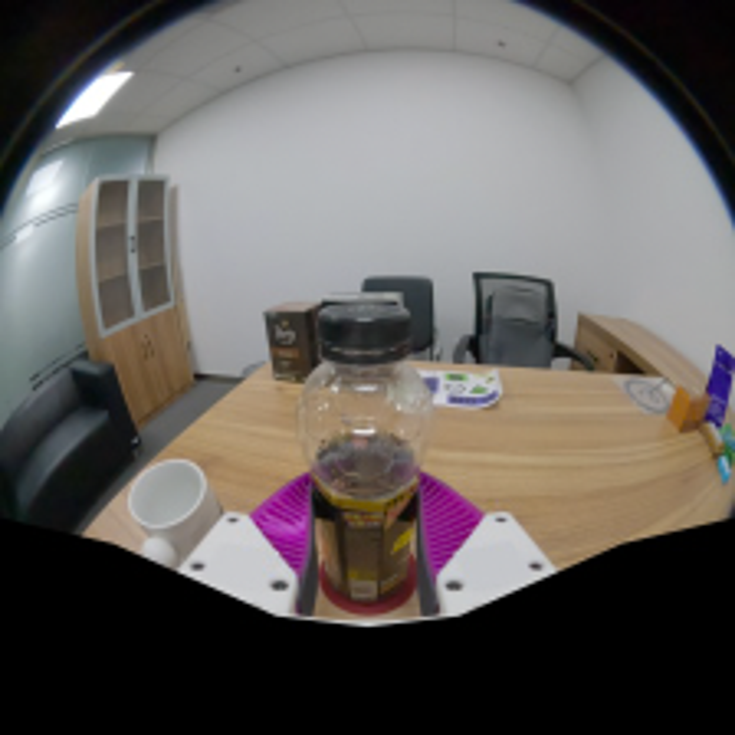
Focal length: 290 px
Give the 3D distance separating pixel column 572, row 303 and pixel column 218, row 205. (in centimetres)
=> ~255.1 centimetres
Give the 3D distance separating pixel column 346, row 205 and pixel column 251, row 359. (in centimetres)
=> ~132.8 centimetres
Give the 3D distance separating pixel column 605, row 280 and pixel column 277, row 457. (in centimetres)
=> ~204.0 centimetres
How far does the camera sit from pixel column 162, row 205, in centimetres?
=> Close to 153.0 centimetres.
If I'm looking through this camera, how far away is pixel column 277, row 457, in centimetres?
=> Pixel column 277, row 457 sits about 36.7 centimetres away.
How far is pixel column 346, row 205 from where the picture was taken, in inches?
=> Approximately 60.5 inches.
